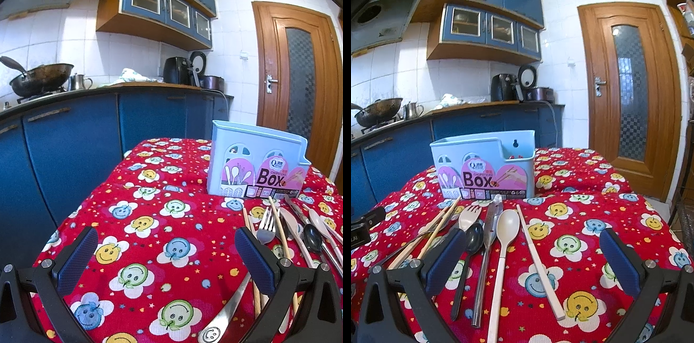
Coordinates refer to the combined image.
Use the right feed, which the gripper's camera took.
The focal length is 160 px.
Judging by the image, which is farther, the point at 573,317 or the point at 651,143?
the point at 651,143

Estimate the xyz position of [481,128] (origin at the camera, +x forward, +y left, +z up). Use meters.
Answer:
(0.899, 0.239, 0.252)

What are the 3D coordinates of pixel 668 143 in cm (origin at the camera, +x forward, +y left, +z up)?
(90.9, -119.1, 26.6)

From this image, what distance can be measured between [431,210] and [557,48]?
1.753m

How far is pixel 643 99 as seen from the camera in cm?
95.9

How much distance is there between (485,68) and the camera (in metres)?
1.310

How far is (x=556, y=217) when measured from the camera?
211 mm

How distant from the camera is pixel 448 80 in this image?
1.100 meters

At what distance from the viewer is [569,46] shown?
1196mm

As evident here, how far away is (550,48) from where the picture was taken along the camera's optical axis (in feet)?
4.348

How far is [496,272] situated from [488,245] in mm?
34

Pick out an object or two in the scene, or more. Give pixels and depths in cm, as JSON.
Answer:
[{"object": "single cream chopstick", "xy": [539, 261], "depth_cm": 13.5}, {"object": "desk", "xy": [584, 211], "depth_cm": 21.3}, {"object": "cream fork", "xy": [468, 215], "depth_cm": 21.0}, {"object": "pale blue utensil box", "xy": [482, 164], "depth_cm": 25.6}, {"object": "black spoon", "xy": [473, 238], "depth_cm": 16.6}, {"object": "cream spoon", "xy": [505, 235], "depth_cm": 17.5}]

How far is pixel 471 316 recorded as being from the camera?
8.6 centimetres

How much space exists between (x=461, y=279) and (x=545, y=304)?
0.264ft

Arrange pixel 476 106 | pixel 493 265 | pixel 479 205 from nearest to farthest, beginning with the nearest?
pixel 493 265 < pixel 479 205 < pixel 476 106

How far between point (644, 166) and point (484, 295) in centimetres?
150.6

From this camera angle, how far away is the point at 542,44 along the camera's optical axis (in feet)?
4.425

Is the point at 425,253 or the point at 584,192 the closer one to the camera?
the point at 425,253
